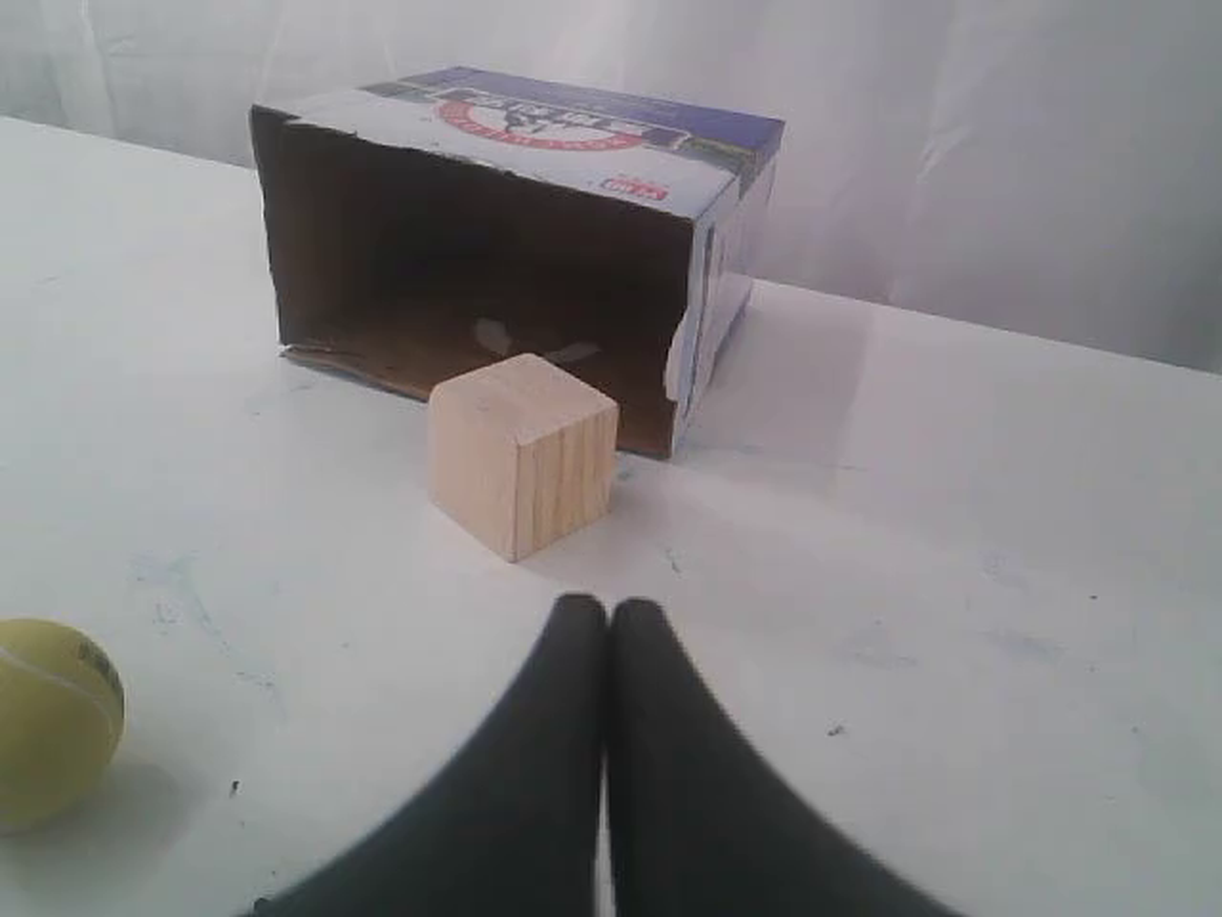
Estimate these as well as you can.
How wide is the pale wooden cube from the gripper's point of view (millimetres)?
=> 84 mm
Estimate the camera's range to the pale wooden cube. Give it in millimetres.
=> 379 mm
